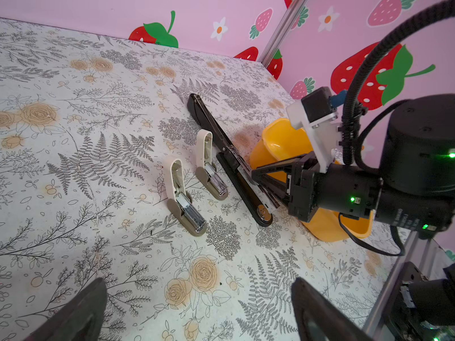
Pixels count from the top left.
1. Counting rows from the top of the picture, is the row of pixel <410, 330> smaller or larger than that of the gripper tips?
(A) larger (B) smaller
A
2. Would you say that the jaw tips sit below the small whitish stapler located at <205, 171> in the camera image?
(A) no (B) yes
B
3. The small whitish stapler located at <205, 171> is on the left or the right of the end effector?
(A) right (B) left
A
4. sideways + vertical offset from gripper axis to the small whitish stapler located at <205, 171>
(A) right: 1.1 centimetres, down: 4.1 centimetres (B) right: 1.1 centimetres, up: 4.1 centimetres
A
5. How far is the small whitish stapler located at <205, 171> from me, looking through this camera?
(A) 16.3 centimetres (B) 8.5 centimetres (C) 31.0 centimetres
C
